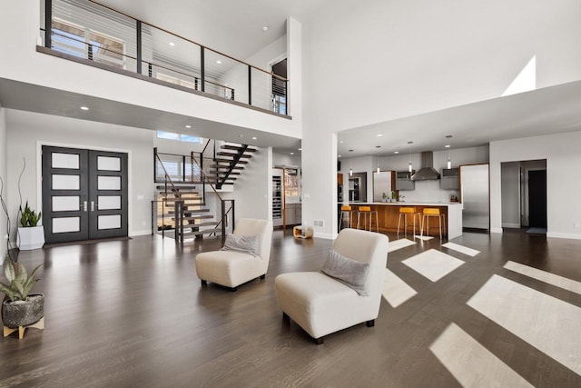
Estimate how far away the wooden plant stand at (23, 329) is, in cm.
243.0
